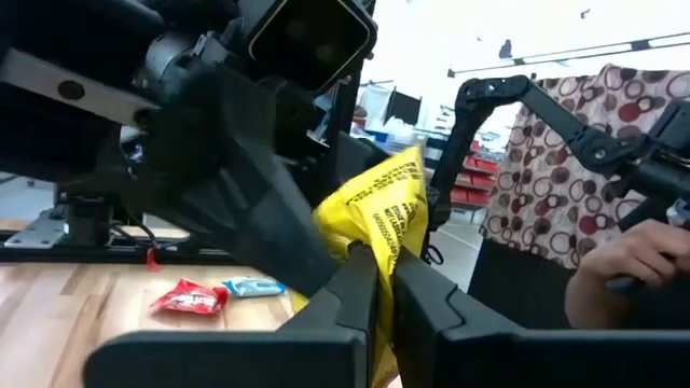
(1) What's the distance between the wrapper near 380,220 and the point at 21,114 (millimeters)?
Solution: 119 millimeters
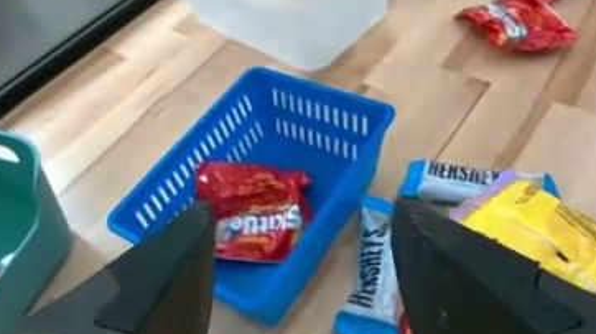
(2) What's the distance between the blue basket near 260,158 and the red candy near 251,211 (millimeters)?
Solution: 54 millimeters
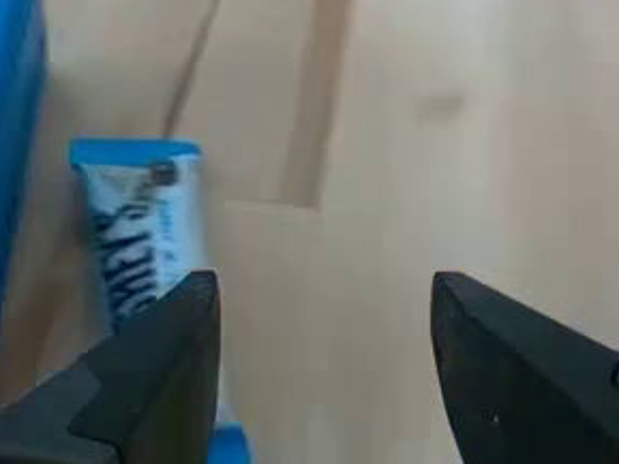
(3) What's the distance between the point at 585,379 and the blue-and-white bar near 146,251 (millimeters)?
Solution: 104 millimeters
